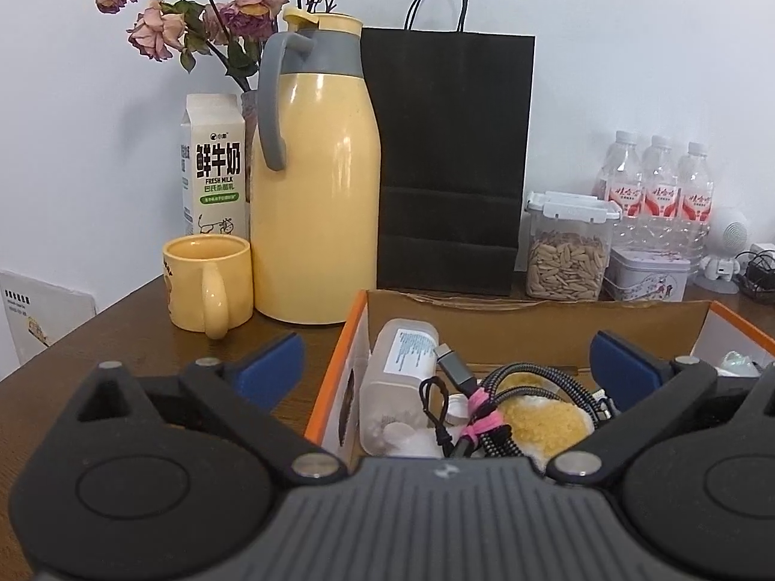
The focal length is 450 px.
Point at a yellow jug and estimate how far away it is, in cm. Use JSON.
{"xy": [316, 173], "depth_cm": 40.9}
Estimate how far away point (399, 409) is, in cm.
23.8
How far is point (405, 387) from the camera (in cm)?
24.2
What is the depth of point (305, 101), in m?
0.402
